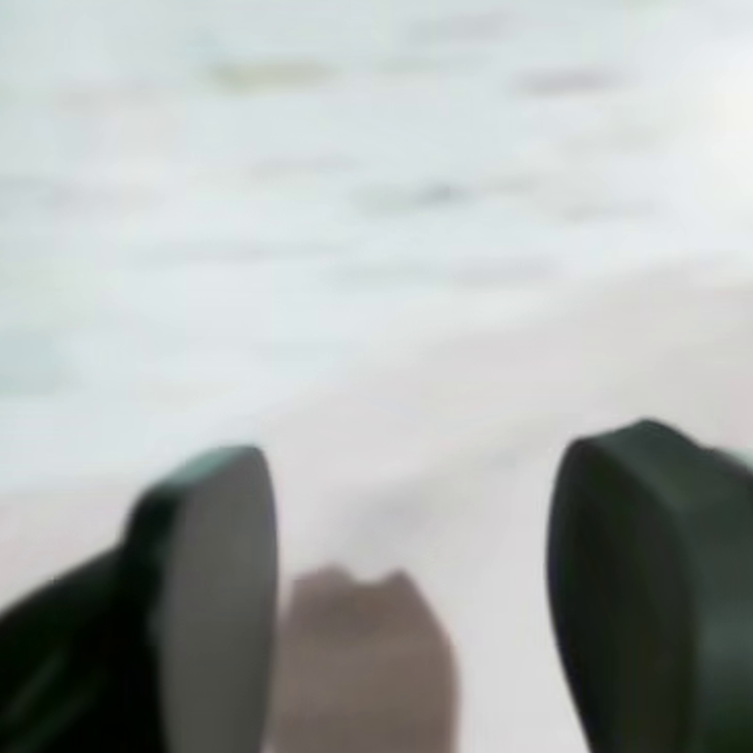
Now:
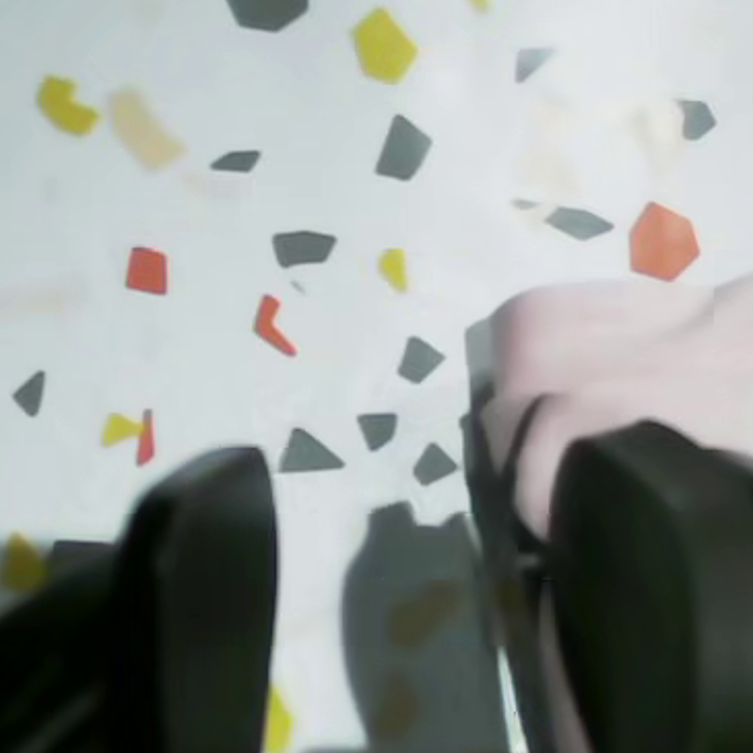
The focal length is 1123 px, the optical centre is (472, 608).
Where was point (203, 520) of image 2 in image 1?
on the gripper
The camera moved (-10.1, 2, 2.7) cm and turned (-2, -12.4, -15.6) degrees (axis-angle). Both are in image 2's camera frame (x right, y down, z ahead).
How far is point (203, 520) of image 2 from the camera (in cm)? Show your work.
In image 1: it moves with the camera, so can't triangulate
Estimated depth ≈ 9.6 cm
